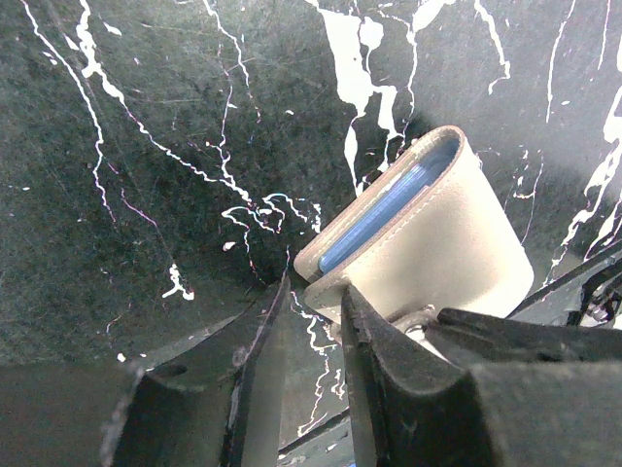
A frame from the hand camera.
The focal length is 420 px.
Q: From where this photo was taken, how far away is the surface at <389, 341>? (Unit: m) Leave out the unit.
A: 0.089
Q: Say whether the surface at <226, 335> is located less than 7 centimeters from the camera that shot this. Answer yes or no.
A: No
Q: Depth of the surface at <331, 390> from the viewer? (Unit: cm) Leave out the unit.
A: 20.9
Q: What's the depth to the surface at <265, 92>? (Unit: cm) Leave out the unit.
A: 11.0
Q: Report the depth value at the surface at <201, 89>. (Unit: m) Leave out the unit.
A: 0.103
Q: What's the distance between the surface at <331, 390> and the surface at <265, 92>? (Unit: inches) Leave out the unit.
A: 6.0
